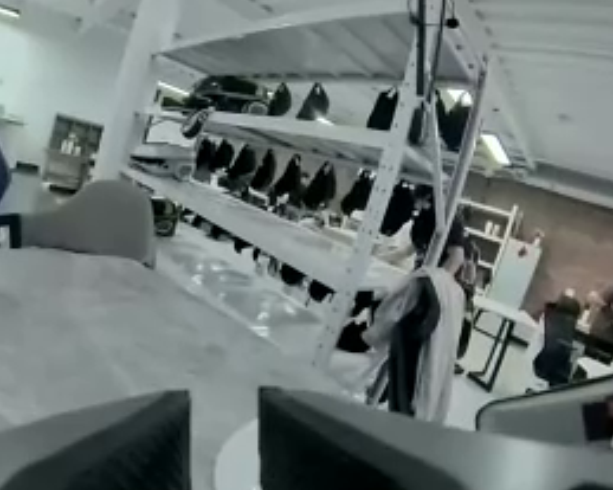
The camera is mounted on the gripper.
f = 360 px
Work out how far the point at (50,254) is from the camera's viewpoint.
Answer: About 47.7 cm.
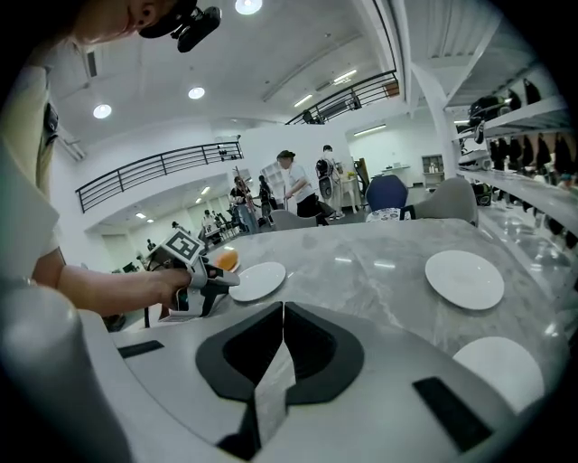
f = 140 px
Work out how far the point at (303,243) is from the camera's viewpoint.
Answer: About 48.7 cm.
